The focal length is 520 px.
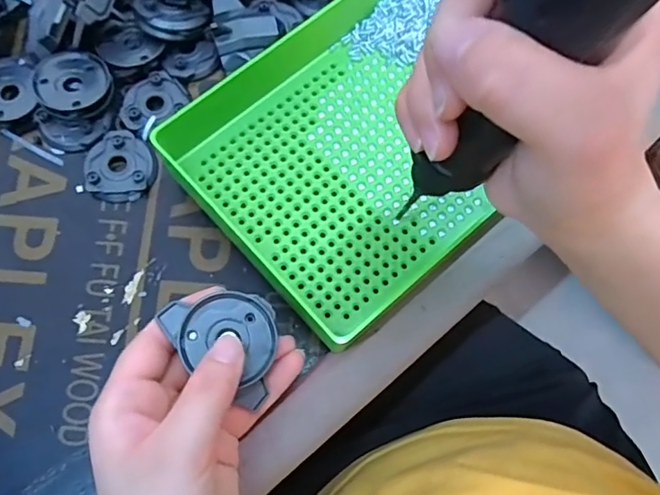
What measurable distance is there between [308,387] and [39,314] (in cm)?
15.1

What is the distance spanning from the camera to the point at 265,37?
1.082 ft

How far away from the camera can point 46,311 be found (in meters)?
0.274

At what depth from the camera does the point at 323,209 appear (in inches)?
11.52

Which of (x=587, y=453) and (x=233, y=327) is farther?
(x=587, y=453)

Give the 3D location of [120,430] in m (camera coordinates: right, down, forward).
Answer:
(-0.083, 0.073, 0.194)

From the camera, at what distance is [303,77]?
12.87 inches

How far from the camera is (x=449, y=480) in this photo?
30.1 cm

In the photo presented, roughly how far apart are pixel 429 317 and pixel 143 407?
0.150 metres

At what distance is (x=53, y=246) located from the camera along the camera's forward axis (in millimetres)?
290

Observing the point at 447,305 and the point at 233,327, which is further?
the point at 447,305

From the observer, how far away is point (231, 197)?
0.964 feet

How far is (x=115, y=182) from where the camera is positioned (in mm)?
303

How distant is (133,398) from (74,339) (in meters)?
0.085

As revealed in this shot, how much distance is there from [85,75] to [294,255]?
165 millimetres

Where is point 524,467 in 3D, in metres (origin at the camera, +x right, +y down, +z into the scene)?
(0.118, 0.135, 0.303)

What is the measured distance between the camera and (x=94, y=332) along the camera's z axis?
0.273 metres

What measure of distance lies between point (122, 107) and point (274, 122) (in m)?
0.092

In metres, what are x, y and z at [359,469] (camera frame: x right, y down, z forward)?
(0.021, 0.162, 0.356)

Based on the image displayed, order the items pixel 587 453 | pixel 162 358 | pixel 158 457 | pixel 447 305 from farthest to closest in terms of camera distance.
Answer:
pixel 587 453 > pixel 447 305 > pixel 162 358 > pixel 158 457

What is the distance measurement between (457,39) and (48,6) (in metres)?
0.263

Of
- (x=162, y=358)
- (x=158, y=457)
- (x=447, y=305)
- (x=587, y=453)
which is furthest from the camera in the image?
(x=587, y=453)

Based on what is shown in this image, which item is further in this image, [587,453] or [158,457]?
[587,453]
